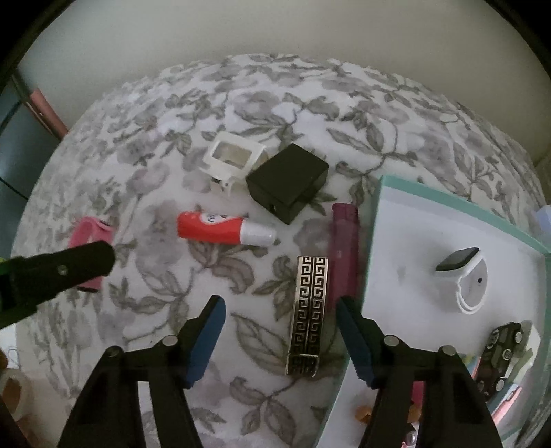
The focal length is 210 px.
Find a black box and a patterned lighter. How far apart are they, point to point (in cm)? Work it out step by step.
Black box: at (284, 184), depth ≈ 14.3 cm
Patterned lighter: at (307, 324), depth ≈ 12.4 cm
Difference in the image plane ≈ 9.2 cm
Depth difference = 14.3 - 12.4 = 1.9 cm
Distance = sqrt(difference in the image plane^2 + depth difference^2) = sqrt(9.2^2 + 1.9^2) = 9.4 cm
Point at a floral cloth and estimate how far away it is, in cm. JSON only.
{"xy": [125, 165], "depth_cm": 21.3}
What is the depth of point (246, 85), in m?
0.241
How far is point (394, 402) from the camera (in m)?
0.039
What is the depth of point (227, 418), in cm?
11.6
